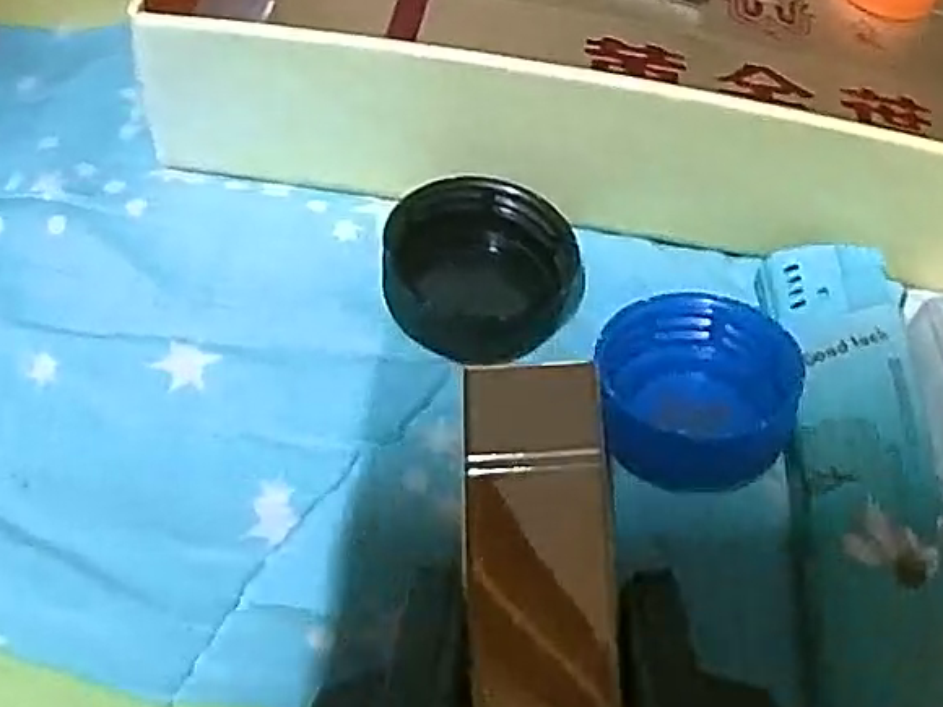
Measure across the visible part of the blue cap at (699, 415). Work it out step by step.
True size ≈ 3.0 cm
Edge pixels: (699, 291), (699, 493)
Size in pixels = 493 - 291 = 202 px
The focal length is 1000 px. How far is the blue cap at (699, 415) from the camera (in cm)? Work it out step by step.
Depth = focal length × true size / size in pixels = 1000 × 3.0 / 202 = 14.9 cm
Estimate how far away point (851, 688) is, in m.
0.119
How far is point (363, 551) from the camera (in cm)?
13.0
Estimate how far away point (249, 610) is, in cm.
12.2
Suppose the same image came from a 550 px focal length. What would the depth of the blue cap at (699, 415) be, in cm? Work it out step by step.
Depth = focal length × true size / size in pixels = 550 × 3.0 / 202 = 8.2 cm
